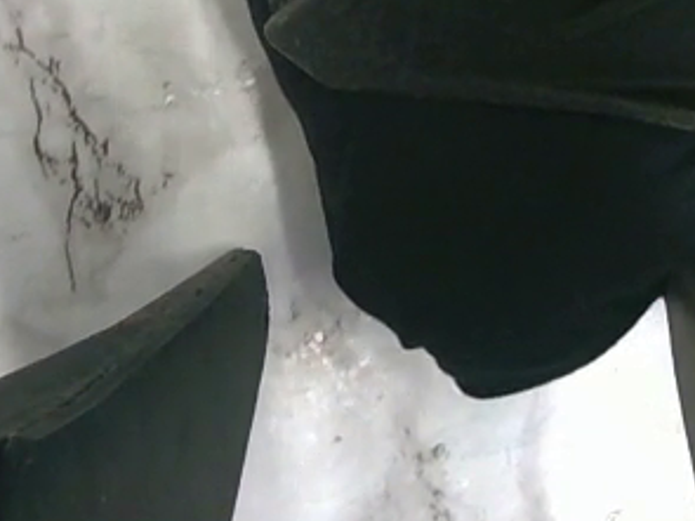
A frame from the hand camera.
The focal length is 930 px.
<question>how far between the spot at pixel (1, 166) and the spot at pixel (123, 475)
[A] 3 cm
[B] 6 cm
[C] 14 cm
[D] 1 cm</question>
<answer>[B] 6 cm</answer>
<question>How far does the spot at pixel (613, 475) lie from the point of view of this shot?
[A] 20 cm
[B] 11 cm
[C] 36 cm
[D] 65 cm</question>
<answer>[A] 20 cm</answer>
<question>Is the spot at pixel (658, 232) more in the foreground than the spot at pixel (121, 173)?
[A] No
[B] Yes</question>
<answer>[B] Yes</answer>
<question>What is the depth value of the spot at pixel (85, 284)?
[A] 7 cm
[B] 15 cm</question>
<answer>[B] 15 cm</answer>
